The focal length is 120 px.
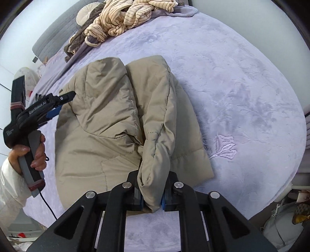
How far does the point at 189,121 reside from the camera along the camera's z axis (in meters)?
0.184

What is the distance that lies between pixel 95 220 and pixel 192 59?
0.365 meters

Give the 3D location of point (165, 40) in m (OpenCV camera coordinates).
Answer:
(0.048, -0.325, 0.326)

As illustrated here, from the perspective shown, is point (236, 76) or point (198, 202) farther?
point (236, 76)

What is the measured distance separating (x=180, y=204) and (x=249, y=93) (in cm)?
27.6

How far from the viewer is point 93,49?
52.9 cm

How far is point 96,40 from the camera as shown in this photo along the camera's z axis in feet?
1.632

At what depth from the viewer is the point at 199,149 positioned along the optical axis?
0.575ft

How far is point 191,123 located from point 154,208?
5.55 inches

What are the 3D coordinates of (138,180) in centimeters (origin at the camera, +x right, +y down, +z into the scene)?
(-1.0, 3.6, 8.4)

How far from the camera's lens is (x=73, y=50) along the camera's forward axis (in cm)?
47.2

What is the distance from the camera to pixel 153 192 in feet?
0.252

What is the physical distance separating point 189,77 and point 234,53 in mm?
187

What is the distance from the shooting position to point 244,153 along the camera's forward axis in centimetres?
16.5

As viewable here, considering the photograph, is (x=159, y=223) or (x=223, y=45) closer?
(x=159, y=223)

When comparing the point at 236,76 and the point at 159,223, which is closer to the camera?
the point at 159,223

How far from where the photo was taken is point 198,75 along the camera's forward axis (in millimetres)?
249
